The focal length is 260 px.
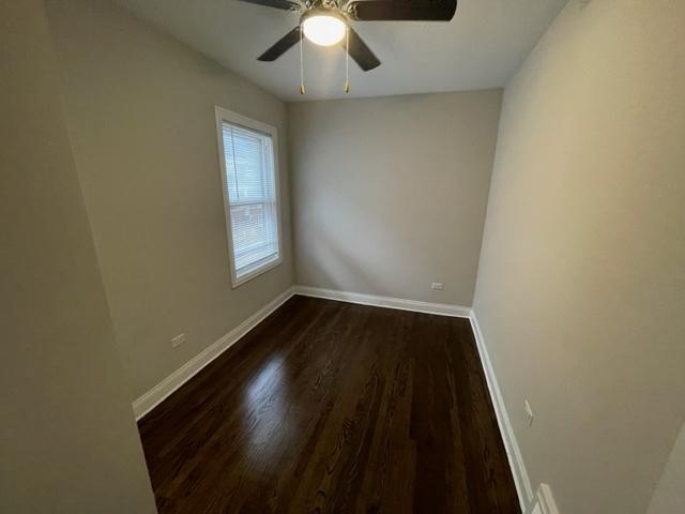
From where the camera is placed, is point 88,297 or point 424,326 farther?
point 424,326

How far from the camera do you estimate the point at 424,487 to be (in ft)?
4.52

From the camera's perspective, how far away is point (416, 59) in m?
2.04

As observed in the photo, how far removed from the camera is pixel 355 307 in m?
3.43

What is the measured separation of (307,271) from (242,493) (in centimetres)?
256

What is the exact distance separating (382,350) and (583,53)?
7.74ft

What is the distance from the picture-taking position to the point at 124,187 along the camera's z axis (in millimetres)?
1577

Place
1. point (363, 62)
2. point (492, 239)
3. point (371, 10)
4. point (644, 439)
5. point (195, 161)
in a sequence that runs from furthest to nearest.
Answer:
point (492, 239) > point (195, 161) > point (363, 62) > point (371, 10) > point (644, 439)

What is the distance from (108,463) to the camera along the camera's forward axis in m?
0.76

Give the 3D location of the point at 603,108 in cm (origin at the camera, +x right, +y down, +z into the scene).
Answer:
(97, -55, 99)

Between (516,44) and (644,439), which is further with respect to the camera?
(516,44)

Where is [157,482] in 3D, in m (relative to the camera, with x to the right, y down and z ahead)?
(-0.96, 1.18, 1.38)

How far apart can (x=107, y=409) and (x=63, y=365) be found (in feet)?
0.67

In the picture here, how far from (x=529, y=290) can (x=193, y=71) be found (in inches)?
106

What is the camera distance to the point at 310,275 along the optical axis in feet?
12.2

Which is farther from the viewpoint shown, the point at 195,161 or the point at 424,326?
the point at 424,326

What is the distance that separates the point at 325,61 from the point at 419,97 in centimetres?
115

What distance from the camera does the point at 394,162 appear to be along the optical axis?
3.00 m

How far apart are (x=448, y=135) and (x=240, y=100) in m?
2.09

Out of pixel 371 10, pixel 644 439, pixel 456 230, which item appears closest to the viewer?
pixel 644 439

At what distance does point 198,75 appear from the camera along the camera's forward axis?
6.53 ft

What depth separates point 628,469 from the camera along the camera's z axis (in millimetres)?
703

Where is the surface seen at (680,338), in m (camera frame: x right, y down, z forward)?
(0.77, 0.19, 0.60)
